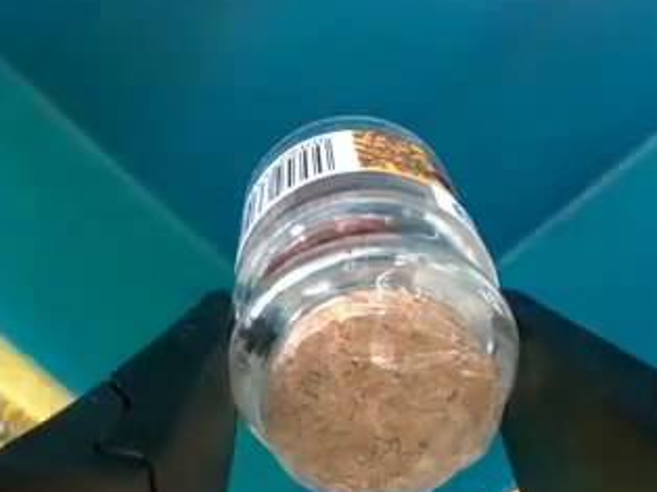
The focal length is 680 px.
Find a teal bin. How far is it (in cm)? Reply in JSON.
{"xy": [19, 13], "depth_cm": 17.6}
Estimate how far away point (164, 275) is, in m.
0.17
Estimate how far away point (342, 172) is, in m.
0.10
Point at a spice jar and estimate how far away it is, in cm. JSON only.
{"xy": [373, 333], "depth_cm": 8.0}
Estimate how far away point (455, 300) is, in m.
0.08
